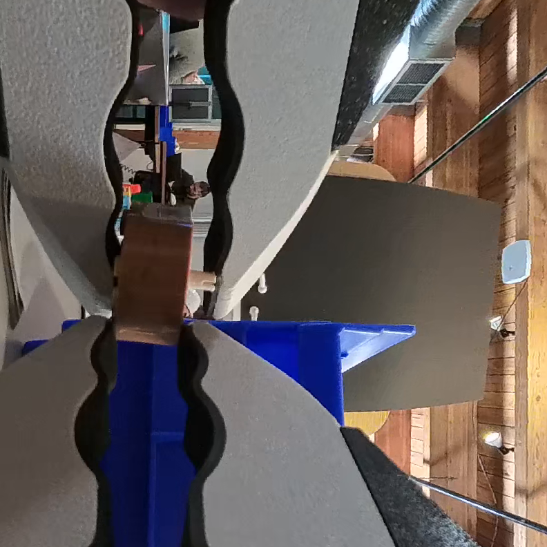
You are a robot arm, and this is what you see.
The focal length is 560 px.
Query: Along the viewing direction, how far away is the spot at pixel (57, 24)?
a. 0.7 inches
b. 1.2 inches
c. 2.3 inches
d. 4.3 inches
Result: d. 4.3 inches
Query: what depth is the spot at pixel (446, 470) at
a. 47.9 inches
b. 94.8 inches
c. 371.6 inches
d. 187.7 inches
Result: d. 187.7 inches
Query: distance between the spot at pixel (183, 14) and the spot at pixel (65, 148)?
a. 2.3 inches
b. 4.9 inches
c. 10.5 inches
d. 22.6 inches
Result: a. 2.3 inches
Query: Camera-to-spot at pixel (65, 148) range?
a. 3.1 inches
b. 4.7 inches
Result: b. 4.7 inches
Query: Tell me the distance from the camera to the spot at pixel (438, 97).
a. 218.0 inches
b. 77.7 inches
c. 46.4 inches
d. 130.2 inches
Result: a. 218.0 inches
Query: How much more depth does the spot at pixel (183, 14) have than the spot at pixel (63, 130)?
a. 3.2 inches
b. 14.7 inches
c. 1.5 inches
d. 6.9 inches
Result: c. 1.5 inches
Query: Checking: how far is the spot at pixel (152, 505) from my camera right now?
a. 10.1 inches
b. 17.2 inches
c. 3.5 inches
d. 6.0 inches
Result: a. 10.1 inches
